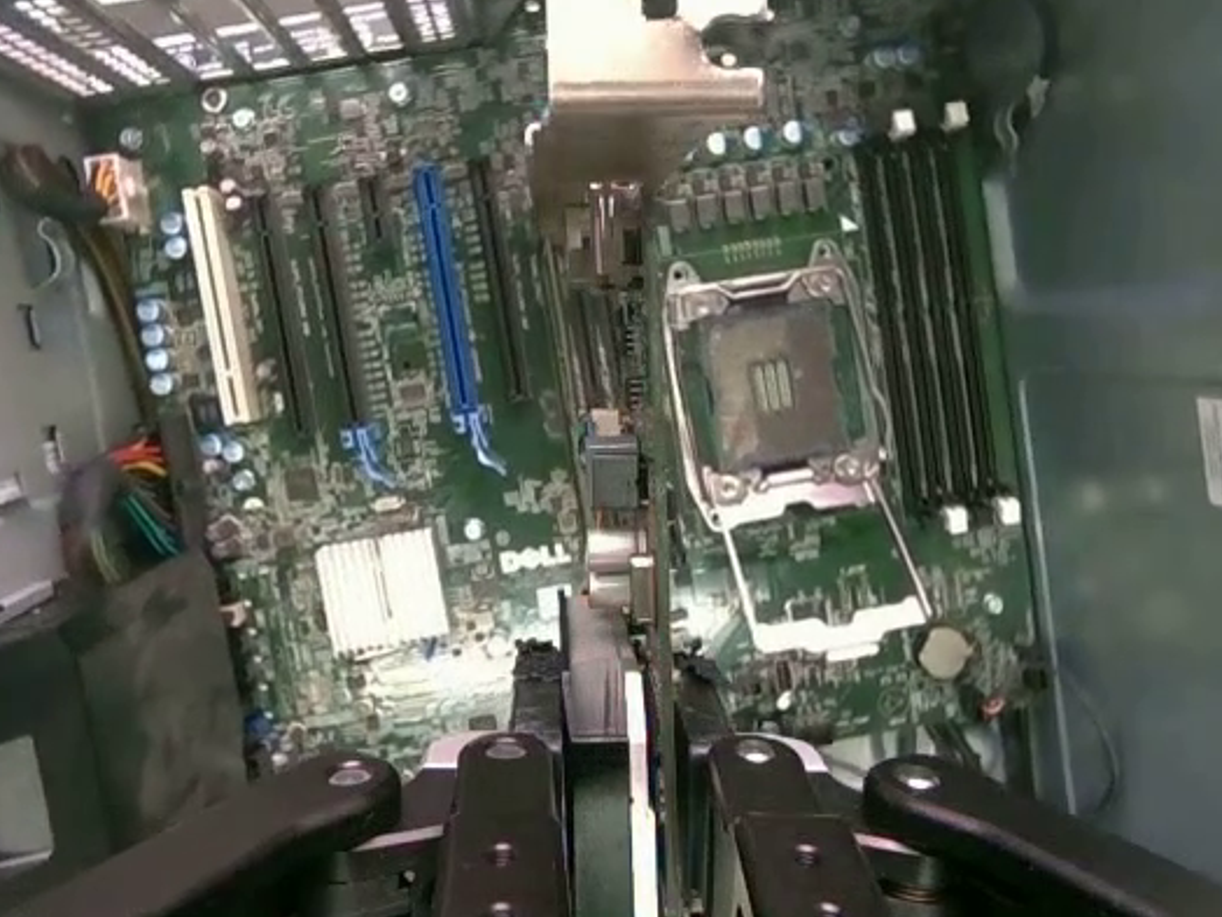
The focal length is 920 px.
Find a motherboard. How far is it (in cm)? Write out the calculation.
Position in the image: (362, 313)
Edges: (191, 425), (995, 311)
Size in pixels = √((995 - 191)² + (425 - 311)²) = 812 px
Actual size ≈ 30.7 cm
Distance = focal length × actual size / size in pixels = 920 × 30.7 / 812 = 34.8 cm
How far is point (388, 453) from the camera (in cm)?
34.7
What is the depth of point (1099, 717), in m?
0.326
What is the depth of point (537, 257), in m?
0.342
